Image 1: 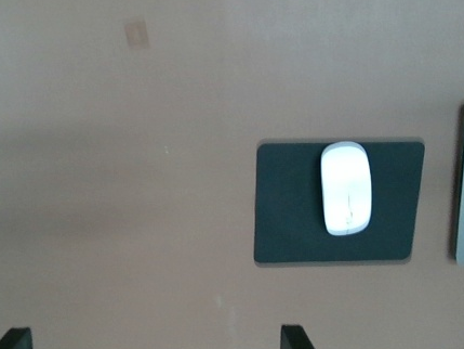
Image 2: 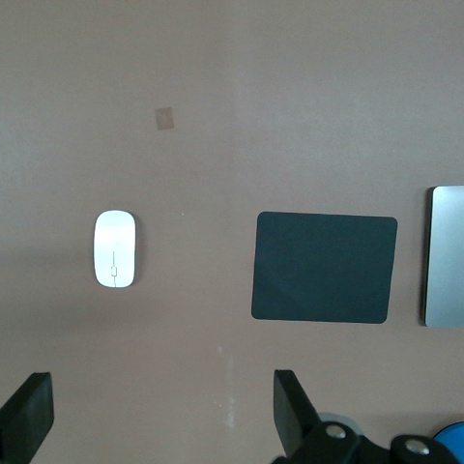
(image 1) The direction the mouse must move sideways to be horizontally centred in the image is left.
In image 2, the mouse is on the left.
